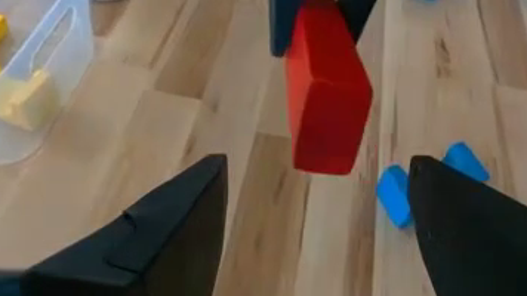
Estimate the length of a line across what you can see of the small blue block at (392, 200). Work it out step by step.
True size ≈ 3.7 cm
Opposite edges: (390, 168), (395, 225)
Size in pixels = √((395 − 390)² + (225 − 168)²) = 57 px
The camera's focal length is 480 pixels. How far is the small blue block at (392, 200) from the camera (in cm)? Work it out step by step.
Distance = focal length × true size / size in pixels = 480 × 3.7 / 57 = 31.2 cm
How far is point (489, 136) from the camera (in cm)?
35.6
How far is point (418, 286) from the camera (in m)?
0.280
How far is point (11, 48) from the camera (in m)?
0.368
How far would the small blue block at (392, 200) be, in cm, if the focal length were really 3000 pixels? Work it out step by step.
Distance = focal length × true size / size in pixels = 3000 × 3.7 / 57 = 194.7 cm
